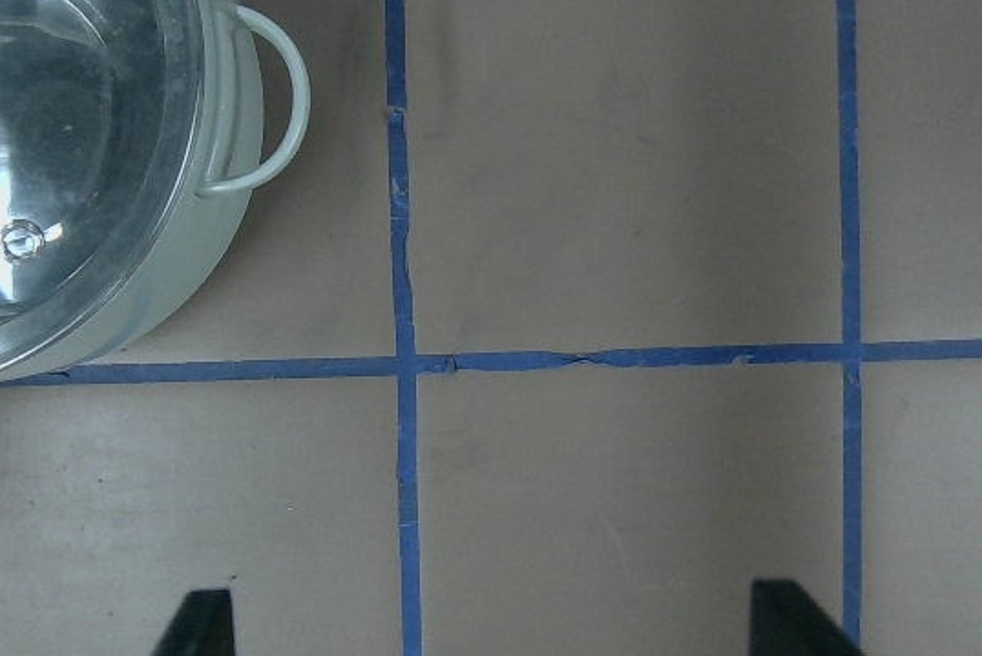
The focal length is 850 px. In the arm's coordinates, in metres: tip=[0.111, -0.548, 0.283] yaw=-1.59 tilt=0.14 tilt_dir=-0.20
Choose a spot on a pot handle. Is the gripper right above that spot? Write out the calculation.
Pot handle: at (263, 26)
Where the gripper would land: (435, 420)
Offset right in the image: about -0.065 m
Offset up in the image: about 0.163 m
Image right, in the arm's axes = (cos(yaw), sin(yaw)) = (cos(-1.59), sin(-1.59)) = (-0.019, -1.000)
Image up, in the arm's axes = (-sin(yaw), cos(yaw)) = (1.000, -0.019)
Move = offset right * image right + offset up * image up = -0.065 * (-0.019, -1.000) + 0.163 * (1.000, -0.019) = (0.164, 0.062) m
Goal = tip + move = (0.111, -0.548) + (0.164, 0.062) = (0.275, -0.486) m
Distance to move = sqrt(0.164^2 + 0.062^2) = 0.175 m
Lined up (within 0.02 m)? 0.175 >= 0.02, so no
